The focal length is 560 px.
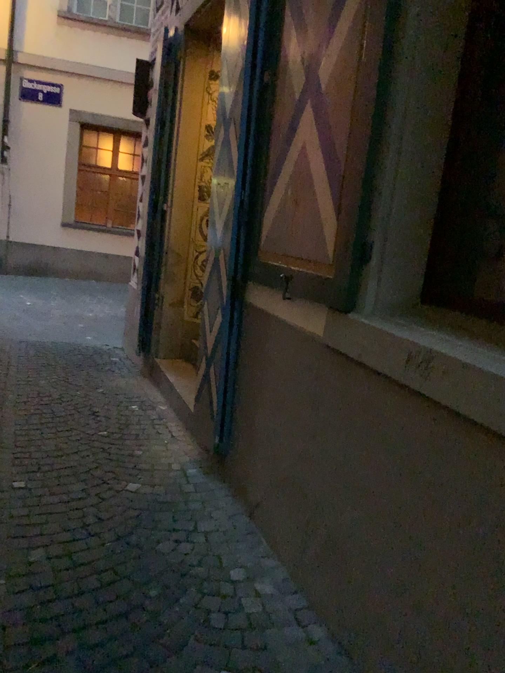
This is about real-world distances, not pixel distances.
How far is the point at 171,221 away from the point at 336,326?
2.87 m

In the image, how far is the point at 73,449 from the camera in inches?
127

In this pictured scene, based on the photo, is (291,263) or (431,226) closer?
(431,226)

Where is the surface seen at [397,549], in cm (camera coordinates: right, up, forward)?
(42, -63, 160)

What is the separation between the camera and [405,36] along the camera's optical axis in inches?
68.2

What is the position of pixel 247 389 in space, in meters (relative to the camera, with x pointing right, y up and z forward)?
(-0.02, -0.29, 2.70)

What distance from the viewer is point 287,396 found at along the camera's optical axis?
2291mm

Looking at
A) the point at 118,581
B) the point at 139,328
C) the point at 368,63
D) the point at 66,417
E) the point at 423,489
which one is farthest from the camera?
the point at 139,328

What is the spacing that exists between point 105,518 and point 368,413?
1404 mm

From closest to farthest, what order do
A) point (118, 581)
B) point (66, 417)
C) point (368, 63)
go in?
point (368, 63) < point (118, 581) < point (66, 417)

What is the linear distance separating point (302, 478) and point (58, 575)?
0.98m

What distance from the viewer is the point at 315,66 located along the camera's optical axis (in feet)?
6.88

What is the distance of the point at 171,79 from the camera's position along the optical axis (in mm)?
4348

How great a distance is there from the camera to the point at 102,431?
3.54m

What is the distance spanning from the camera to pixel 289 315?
7.62ft

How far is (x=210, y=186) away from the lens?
2957 mm

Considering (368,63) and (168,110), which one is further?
(168,110)

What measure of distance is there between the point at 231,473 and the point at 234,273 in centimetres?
104

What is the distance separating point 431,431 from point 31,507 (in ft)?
6.25

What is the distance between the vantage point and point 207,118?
176 inches

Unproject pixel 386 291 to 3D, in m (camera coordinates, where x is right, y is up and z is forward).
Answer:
(0.44, 0.12, 1.83)

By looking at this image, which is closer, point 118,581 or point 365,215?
point 365,215

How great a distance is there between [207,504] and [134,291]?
2.43m
